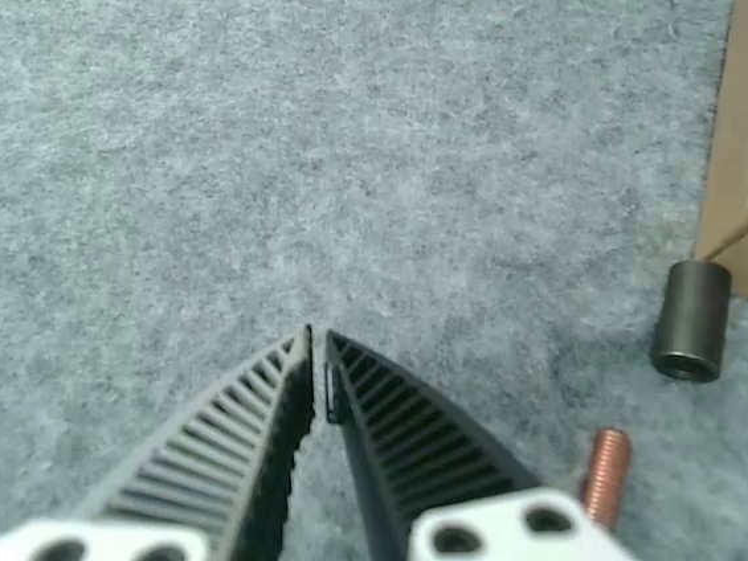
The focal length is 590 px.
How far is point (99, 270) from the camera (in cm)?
19.9
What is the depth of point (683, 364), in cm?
17.6
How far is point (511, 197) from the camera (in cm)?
20.8
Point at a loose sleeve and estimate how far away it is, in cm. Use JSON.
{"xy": [693, 319], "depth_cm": 17.7}
